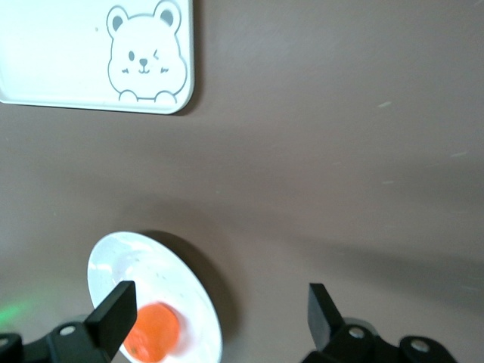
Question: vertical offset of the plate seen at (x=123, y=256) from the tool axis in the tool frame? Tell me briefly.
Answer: Move 0.072 m down.

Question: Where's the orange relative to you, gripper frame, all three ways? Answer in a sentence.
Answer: In the tool frame, the orange is offset from the fingertips by 0.102 m to the left, 0.157 m down and 0.183 m forward.

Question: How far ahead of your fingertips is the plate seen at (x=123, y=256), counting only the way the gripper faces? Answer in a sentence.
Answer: The axial distance from the jaws to the plate seen at (x=123, y=256) is 0.238 m.

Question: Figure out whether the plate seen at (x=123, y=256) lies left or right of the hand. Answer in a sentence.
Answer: Aligning the TCP with the plate seen at (x=123, y=256) requires a shift to the left.

